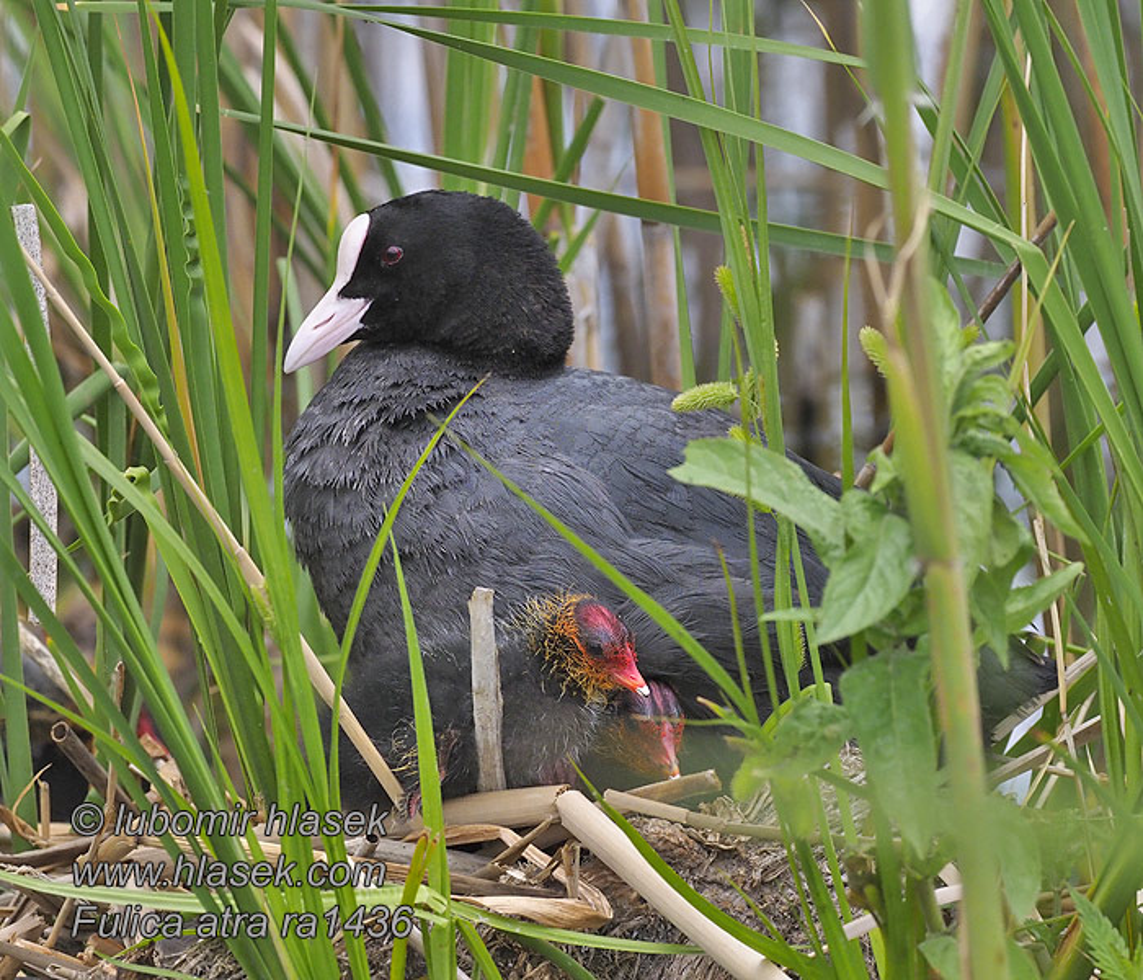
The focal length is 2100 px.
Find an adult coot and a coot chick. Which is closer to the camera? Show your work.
Adult coot: at (520, 422), depth ≈ 74.0 cm
Coot chick: at (536, 701), depth ≈ 65.9 cm
Comparison: 65.9 < 74.0
Answer: coot chick
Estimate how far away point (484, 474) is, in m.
0.709
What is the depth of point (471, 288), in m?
0.795
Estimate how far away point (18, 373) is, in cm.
49.1
